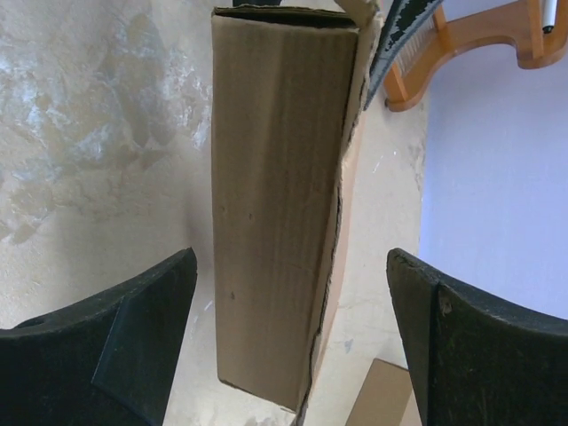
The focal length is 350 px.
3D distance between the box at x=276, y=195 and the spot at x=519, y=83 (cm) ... 49.5
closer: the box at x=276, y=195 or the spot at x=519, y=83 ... box at x=276, y=195
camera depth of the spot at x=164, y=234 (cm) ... 24.0
